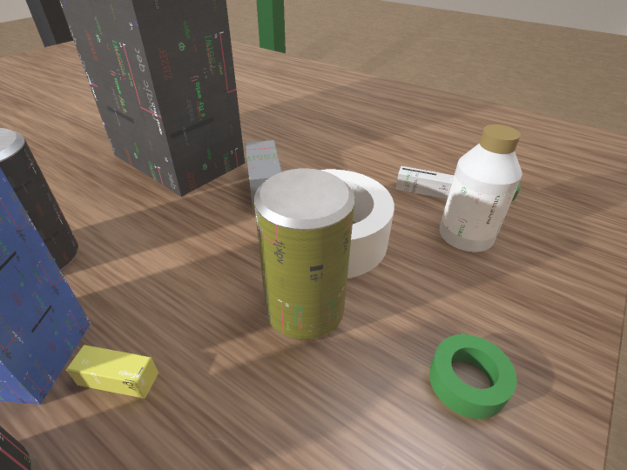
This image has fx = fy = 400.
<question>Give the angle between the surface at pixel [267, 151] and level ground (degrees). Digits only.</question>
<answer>0</answer>
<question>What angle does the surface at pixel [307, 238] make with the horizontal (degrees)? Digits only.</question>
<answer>90</answer>
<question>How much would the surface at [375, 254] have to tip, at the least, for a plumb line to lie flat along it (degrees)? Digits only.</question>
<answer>0</answer>
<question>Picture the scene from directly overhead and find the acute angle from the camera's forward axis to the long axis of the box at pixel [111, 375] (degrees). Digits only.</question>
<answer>80</answer>
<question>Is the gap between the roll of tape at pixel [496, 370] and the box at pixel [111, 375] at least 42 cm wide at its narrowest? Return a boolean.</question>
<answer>false</answer>
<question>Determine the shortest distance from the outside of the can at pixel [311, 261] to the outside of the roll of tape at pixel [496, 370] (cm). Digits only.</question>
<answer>8</answer>
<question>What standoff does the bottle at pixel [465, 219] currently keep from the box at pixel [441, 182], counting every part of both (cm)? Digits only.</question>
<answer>3</answer>
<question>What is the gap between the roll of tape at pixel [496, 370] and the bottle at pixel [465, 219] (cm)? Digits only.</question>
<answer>12</answer>
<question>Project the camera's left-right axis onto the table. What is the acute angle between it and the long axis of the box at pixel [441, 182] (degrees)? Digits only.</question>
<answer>19</answer>
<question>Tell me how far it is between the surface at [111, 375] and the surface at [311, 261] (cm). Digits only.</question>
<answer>16</answer>
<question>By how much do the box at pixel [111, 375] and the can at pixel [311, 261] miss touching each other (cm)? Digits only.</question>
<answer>9</answer>
